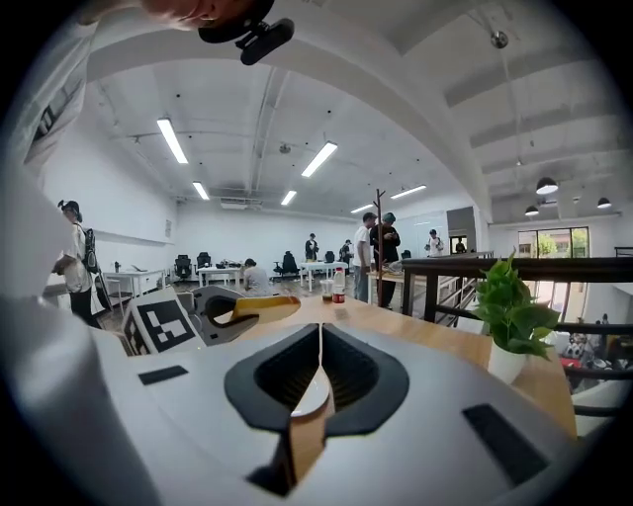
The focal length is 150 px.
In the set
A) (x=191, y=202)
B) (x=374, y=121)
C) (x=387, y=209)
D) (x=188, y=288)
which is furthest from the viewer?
(x=387, y=209)

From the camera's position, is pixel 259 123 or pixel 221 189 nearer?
pixel 259 123

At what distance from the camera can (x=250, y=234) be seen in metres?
5.678

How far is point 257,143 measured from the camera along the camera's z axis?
2802 mm

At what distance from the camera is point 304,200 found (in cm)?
638.4

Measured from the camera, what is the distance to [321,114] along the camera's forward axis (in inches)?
89.73

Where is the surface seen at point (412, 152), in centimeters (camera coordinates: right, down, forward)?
(258.0, -275.3, 331.7)

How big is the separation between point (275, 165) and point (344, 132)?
215.7 centimetres

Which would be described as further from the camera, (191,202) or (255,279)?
(191,202)

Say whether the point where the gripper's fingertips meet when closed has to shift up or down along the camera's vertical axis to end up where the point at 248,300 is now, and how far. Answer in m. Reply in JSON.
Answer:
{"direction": "down", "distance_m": 0.026}

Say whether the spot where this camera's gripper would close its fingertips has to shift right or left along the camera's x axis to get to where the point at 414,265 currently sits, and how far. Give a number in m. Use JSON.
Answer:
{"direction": "right", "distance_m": 0.516}

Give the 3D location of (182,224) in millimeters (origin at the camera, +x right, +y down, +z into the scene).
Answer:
(-5231, -1010, 4445)

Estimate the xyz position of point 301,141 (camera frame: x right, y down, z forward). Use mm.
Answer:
(-451, -2601, 3062)

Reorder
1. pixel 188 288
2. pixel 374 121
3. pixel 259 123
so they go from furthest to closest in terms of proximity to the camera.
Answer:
1. pixel 188 288
2. pixel 374 121
3. pixel 259 123

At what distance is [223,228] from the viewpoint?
518.0 centimetres

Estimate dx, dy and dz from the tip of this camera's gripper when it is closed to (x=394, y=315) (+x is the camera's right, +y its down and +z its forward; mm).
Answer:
(363, 258, 539)

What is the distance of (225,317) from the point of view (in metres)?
0.615

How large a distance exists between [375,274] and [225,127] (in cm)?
379.7

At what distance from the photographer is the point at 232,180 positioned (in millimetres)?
4206

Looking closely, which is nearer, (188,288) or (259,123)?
(259,123)

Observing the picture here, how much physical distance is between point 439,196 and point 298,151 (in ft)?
16.238

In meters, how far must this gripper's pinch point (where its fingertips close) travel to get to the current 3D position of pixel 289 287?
4.854

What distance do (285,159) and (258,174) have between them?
97.5 centimetres

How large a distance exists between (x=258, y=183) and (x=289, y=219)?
2.109 meters

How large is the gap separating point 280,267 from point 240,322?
20.439ft

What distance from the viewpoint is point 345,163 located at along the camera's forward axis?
3971mm

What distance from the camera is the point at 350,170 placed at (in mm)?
4408
